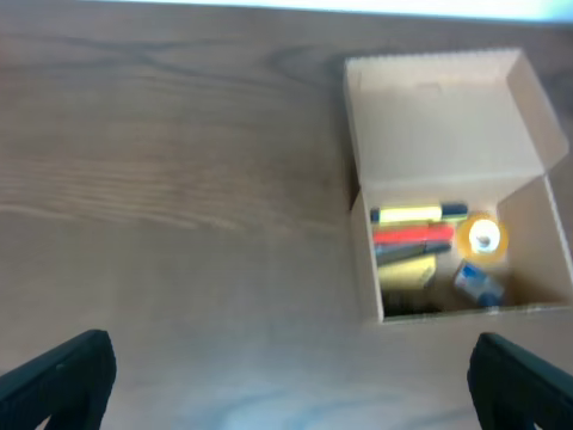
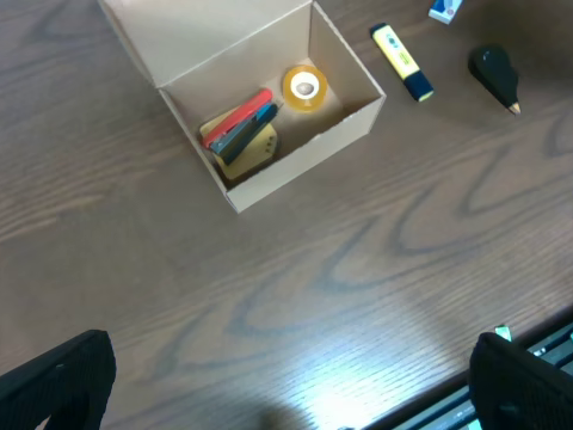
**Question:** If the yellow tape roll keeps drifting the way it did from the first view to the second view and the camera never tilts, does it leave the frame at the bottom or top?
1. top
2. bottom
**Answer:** 1

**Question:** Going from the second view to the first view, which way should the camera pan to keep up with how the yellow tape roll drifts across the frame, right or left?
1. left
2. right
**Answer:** 2

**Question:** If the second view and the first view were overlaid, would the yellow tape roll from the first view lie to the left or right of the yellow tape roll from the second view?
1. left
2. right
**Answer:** 2

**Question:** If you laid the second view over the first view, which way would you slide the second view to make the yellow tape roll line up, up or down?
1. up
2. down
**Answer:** 2

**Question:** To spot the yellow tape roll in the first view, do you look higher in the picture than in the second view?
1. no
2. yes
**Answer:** 1

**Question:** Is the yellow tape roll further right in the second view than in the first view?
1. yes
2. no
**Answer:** 2

